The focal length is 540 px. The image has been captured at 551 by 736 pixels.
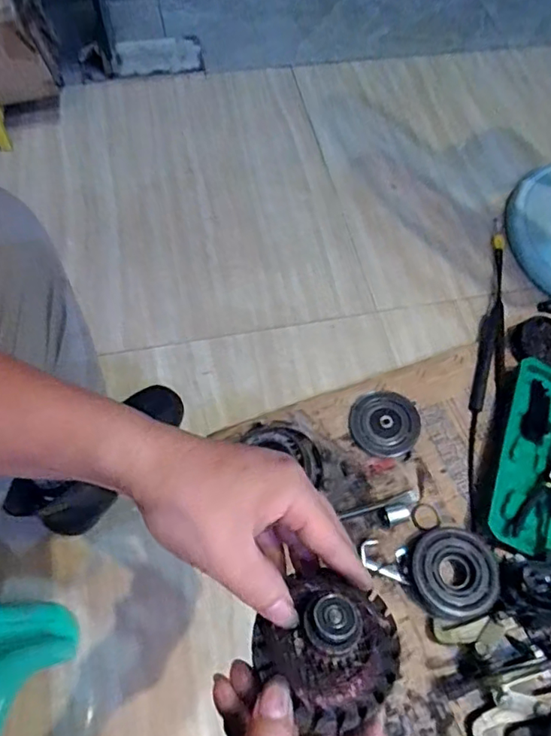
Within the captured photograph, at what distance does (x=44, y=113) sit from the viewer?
1.081 metres

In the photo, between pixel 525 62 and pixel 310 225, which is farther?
pixel 525 62

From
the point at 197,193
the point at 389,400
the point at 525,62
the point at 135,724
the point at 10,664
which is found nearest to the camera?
the point at 10,664

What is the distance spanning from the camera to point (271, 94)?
1272 mm

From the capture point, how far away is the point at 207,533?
26.2 cm

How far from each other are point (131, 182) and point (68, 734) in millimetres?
930

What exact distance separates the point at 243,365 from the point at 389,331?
260mm

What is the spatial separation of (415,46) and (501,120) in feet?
1.368

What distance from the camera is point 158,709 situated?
0.659 metres

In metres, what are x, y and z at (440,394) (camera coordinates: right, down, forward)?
(0.264, 0.043, 0.868)

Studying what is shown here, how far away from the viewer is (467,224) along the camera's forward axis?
106.9cm

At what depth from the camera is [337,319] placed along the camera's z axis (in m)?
0.942

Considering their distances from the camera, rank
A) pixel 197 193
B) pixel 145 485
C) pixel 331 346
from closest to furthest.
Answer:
1. pixel 145 485
2. pixel 331 346
3. pixel 197 193

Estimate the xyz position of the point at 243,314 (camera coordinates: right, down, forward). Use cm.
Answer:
(-5.5, -9.1, 92.8)

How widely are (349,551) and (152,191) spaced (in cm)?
94.9

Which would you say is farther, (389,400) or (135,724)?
(389,400)

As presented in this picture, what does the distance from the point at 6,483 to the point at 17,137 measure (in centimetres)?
94.0

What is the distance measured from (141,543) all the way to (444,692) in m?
0.430

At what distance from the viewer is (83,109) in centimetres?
110.6

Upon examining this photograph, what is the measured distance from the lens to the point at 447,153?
116.5 cm

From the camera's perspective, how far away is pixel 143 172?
1.103 meters

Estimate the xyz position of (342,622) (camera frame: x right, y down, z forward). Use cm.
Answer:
(3.4, 12.8, 27.1)

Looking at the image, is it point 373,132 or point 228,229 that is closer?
point 228,229
